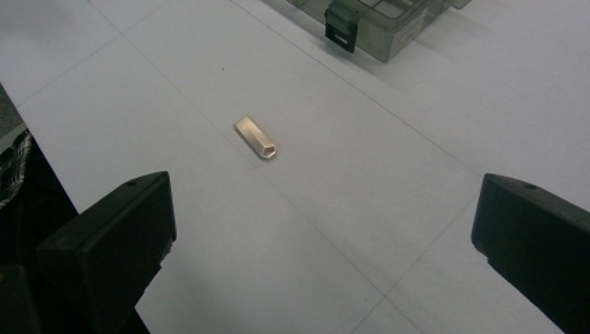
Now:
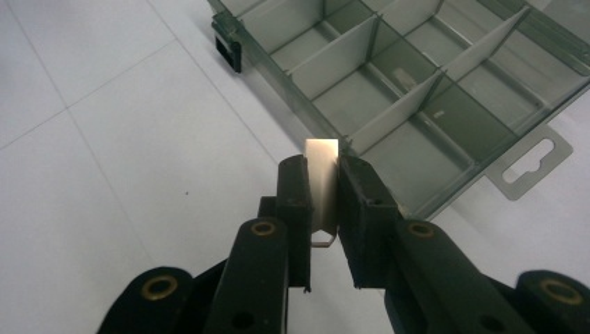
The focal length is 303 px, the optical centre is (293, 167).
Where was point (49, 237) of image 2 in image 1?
[120, 114]
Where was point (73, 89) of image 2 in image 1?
[124, 22]
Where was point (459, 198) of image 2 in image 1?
[429, 40]
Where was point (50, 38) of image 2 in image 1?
out of view
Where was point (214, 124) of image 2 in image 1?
[238, 25]
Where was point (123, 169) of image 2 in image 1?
[171, 63]
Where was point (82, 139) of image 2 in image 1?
[136, 51]
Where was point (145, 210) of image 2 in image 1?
[192, 86]
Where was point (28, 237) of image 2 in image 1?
[104, 117]
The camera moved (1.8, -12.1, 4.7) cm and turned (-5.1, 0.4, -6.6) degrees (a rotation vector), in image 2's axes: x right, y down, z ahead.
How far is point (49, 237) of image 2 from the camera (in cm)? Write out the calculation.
Match in image 1: (120, 114)
Lens distortion: small
Without the rotation = (120, 114) rotated by (5.1, -0.4, 6.6) degrees = (122, 65)
Shift in y = 65 - 237 = -172 px
Pixels from centre = 65 - 167 = -102 px
Depth = (focal length * move down - pixels from centre * move ahead) / shift = (303 * (-12.1) - (-102) * 4.7) / (-172) = (-3666.3 - (-479.4)) / (-172) = -3186.9 / (-172) = 18.5 cm
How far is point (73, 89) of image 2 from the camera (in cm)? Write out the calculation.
Match in image 1: (124, 22)
Lens distortion: small
Without the rotation = (124, 22) rotated by (5.1, -0.4, 6.6) degrees = (133, -33)
Shift in y = -33 - 89 = -122 px
Pixels from centre = -33 - 167 = -200 px
Depth = (focal length * move down - pixels from centre * move ahead) / shift = (303 * (-12.1) - (-200) * 4.7) / (-122) = (-3666.3 - (-940)) / (-122) = -2726.3 / (-122) = 22.3 cm
